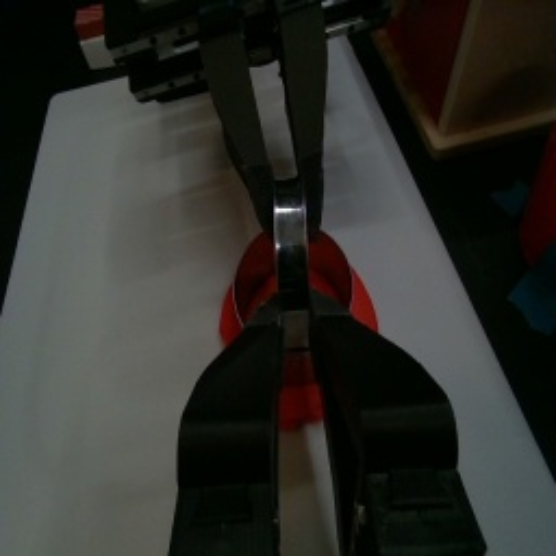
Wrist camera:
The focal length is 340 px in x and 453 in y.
Input: How far into the scene is the surface at (496, 491), counting from the camera?
[A] 7.2 centimeters [B] 14.8 centimeters
Output: [B]
Input: What distance separates the surface at (242, 504) from the camera?
[A] 13.9 centimeters [B] 6.8 centimeters
Output: [B]
Input: Please tell me whether the surface at (111, 190) or the surface at (53, 109) is farther from the camera.
[A] the surface at (111, 190) [B] the surface at (53, 109)
Output: [B]
Input: how far away is the surface at (259, 361) from the camera in this shot
[A] 19.4 centimeters [B] 9.5 centimeters
Output: [B]
Input: Looking at this photo, what's the depth of the surface at (385, 94)?
[A] 26.9 centimeters [B] 58.0 centimeters
Output: [A]
Input: how far is it the surface at (385, 120) to the surface at (53, 109)
[A] 27.4 centimeters [B] 19.0 centimeters
Output: [A]
